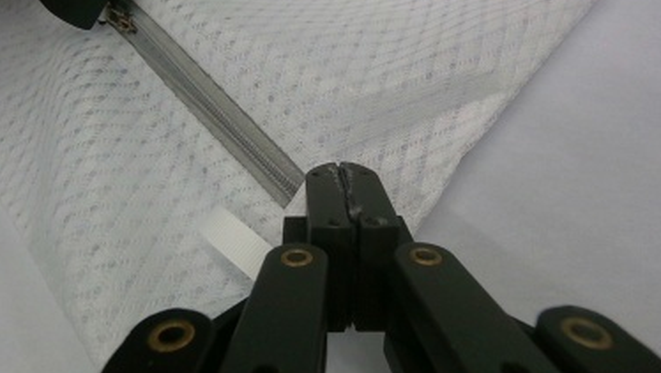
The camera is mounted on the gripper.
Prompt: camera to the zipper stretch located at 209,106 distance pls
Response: ~0.133 m

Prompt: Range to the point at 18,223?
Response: ~0.135 m

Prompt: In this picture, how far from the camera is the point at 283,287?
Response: ~0.061 m

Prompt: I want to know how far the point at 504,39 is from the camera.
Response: ~0.131 m

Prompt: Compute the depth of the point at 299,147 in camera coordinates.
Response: ~0.115 m

